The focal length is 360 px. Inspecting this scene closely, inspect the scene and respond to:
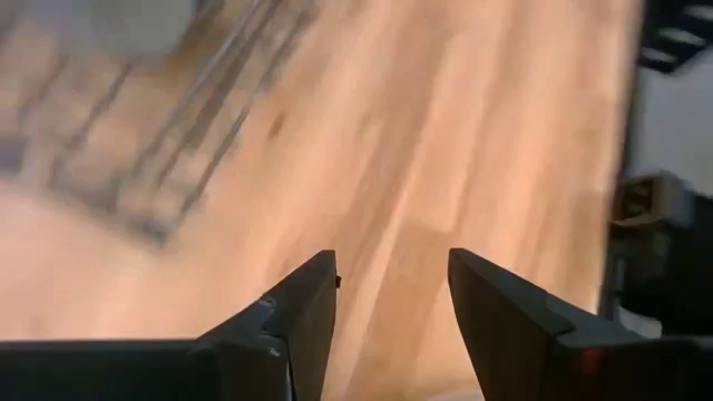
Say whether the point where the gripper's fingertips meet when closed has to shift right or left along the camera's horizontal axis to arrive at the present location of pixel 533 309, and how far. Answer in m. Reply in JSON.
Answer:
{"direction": "right", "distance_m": 0.023}

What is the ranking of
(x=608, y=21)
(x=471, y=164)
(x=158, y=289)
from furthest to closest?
(x=608, y=21), (x=471, y=164), (x=158, y=289)

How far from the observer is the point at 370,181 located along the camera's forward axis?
32.2cm

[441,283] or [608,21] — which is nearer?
[441,283]

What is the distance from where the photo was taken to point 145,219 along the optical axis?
0.908ft

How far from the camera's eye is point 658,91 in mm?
423

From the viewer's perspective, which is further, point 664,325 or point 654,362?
point 664,325

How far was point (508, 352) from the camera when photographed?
69mm

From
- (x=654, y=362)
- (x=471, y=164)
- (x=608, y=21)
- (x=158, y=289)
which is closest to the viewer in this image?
(x=654, y=362)

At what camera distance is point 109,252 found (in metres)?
0.266

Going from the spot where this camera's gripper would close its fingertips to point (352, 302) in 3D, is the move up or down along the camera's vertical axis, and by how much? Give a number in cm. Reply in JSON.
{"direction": "down", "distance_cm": 5.9}

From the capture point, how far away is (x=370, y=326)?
284 mm

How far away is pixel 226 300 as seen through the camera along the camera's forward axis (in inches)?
10.67

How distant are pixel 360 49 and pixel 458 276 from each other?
1.054 feet

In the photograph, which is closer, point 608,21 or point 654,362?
point 654,362

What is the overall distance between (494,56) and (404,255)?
0.820 feet

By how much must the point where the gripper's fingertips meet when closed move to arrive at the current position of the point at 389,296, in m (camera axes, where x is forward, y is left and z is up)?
(0.185, -0.014, -0.057)

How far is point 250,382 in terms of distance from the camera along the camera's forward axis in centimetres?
4.3

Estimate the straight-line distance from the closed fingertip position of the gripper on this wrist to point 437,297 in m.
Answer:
0.208

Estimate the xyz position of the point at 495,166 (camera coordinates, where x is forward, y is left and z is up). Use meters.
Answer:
(0.350, -0.132, 0.036)

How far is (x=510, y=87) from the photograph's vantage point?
0.390 metres

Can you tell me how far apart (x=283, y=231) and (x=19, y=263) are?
0.185 metres

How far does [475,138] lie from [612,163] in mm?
155

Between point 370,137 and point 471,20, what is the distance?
0.198 metres

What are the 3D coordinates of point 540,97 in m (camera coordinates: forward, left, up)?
(0.393, -0.199, 0.117)

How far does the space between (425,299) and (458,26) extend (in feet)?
0.979

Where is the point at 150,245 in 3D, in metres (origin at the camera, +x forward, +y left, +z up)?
(0.272, 0.158, -0.032)
